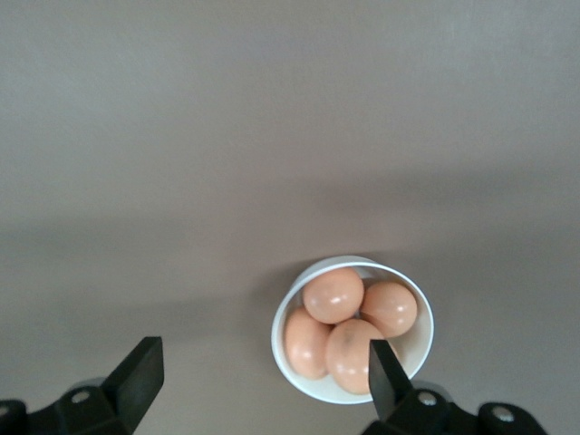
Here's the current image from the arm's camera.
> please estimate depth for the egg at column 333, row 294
About 9.5 in.
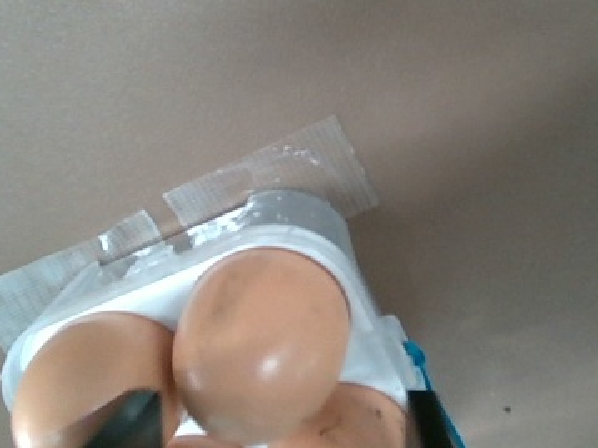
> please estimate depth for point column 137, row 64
About 7.1 in.
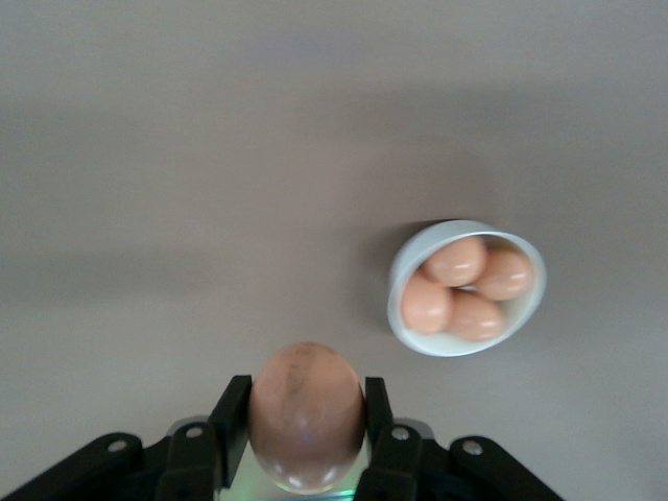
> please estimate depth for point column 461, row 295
About 12.2 in.
